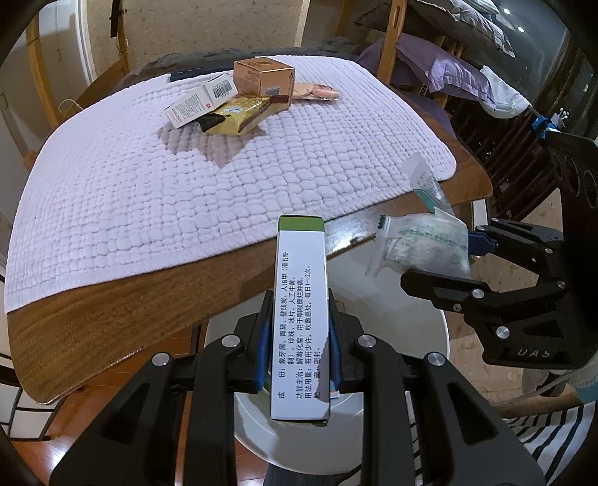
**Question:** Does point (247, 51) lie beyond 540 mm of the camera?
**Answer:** yes

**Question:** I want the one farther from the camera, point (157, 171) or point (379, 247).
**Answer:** point (157, 171)

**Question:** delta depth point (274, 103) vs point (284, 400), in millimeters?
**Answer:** 121 mm

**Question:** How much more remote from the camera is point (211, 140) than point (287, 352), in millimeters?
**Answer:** 119 mm

